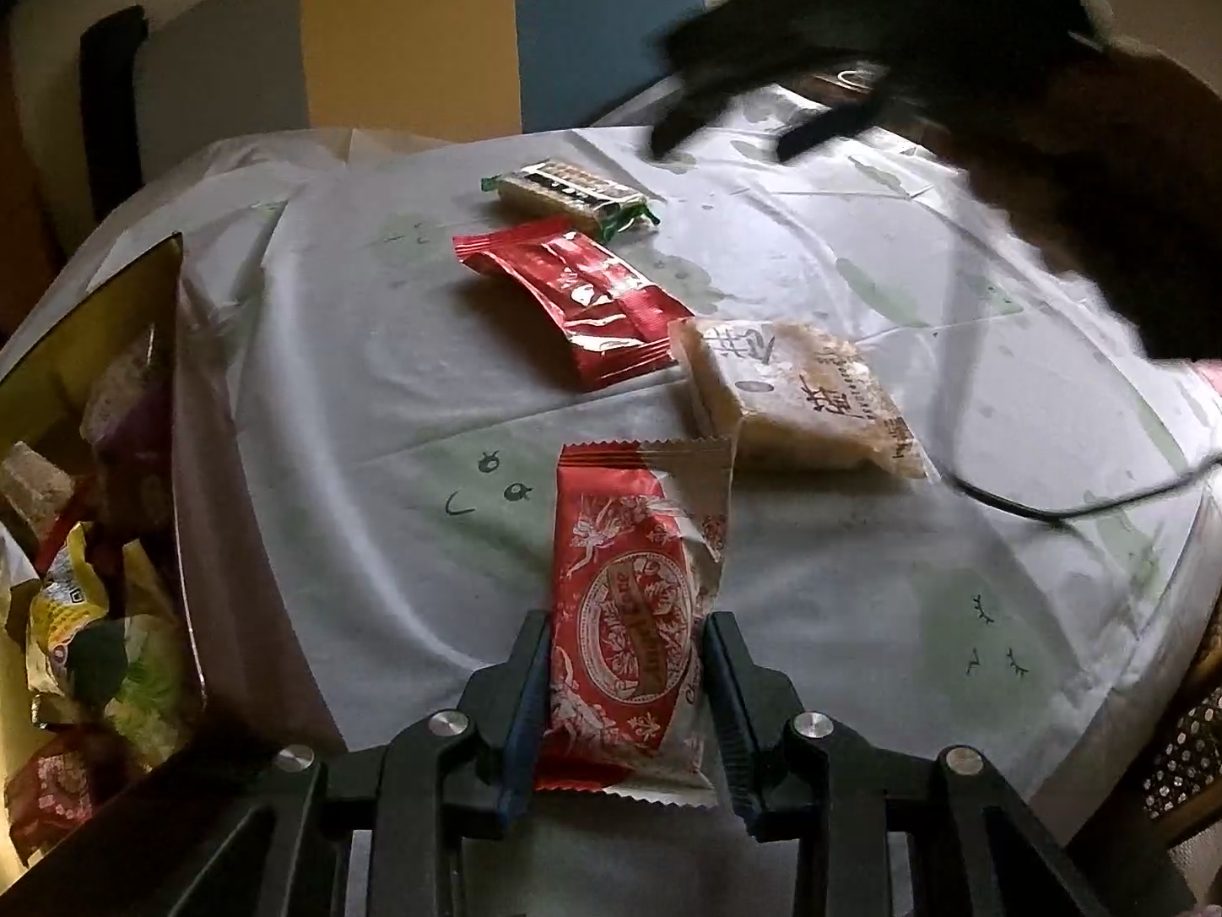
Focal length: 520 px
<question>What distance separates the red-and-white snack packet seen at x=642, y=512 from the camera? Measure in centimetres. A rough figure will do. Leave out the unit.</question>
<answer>11</answer>
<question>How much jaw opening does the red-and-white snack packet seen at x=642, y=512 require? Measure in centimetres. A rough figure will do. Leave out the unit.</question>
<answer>3</answer>
